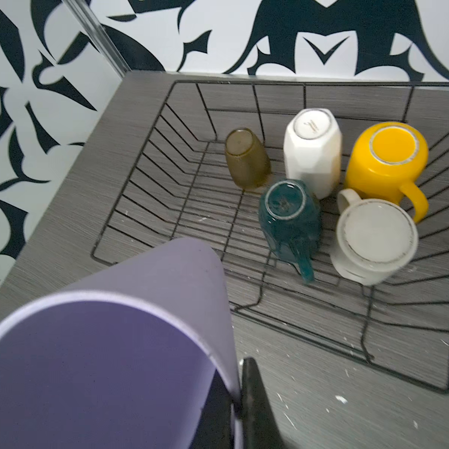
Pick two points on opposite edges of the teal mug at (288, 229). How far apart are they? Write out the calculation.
Physical span ~ 7.9 cm
Opposite edges: (260, 227), (320, 233)
Span in pixels = sqrt((320 - 260)**2 + (233 - 227)**2) = 60 px
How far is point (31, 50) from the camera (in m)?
0.586
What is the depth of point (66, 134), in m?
0.698
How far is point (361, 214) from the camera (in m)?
0.291
